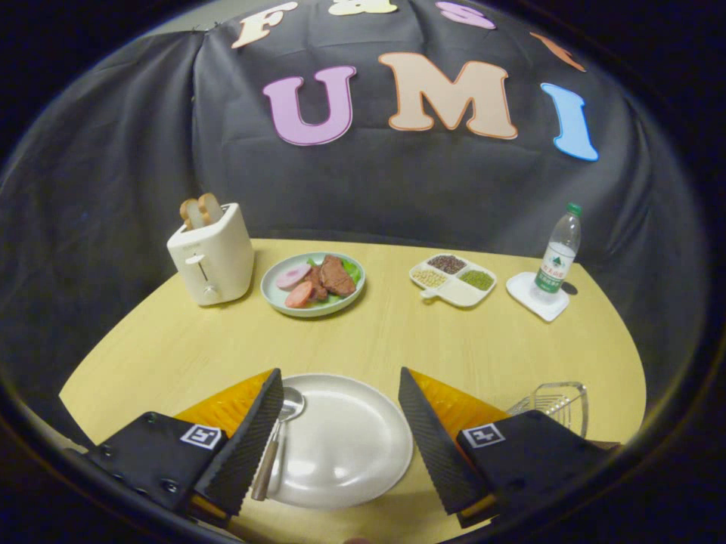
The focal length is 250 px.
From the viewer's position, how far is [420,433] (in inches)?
3.62

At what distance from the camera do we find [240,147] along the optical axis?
66.3cm

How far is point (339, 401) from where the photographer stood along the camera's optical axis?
0.27 m

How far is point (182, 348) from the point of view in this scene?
1.099 ft

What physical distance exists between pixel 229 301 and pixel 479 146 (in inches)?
29.72

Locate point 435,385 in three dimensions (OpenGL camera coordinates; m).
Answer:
(0.040, -0.070, -0.117)

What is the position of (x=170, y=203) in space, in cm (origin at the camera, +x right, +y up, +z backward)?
(-73.7, 31.8, -71.3)

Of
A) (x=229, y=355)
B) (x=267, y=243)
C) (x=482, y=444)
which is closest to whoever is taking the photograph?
(x=482, y=444)

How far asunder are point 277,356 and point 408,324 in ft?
0.72

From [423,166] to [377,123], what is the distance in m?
0.19

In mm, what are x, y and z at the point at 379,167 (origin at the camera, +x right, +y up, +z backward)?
(49, 337, -639)

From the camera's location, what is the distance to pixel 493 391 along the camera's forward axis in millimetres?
264

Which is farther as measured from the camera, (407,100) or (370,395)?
(407,100)

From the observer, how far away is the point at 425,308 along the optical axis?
433 mm

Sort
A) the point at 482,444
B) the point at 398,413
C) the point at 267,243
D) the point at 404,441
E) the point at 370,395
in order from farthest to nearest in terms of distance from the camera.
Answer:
the point at 267,243 → the point at 370,395 → the point at 398,413 → the point at 404,441 → the point at 482,444

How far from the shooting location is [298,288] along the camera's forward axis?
457mm

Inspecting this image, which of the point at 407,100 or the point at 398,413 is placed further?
the point at 407,100

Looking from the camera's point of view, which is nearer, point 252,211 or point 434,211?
point 434,211

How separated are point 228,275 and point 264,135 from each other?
21.60 inches

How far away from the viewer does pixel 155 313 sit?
41.8cm

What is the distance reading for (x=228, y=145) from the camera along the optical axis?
661mm

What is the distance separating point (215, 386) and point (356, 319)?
266 mm
